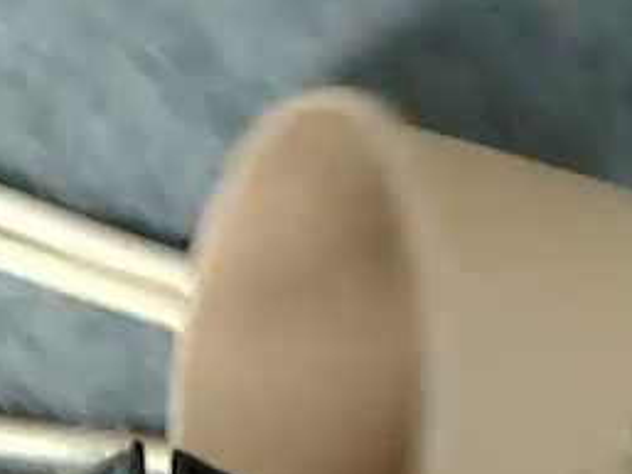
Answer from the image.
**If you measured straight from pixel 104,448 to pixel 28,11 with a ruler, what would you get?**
Straight line: 2.9 in.

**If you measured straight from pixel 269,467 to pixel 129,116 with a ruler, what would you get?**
Straight line: 2.3 in.

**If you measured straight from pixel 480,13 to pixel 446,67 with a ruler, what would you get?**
Straight line: 0.3 in.

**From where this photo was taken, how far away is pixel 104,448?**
7.3 in.

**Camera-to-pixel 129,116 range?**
6.5 in.

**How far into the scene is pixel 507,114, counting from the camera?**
About 6.7 in.

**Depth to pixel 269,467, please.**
Roughly 6.8 in.

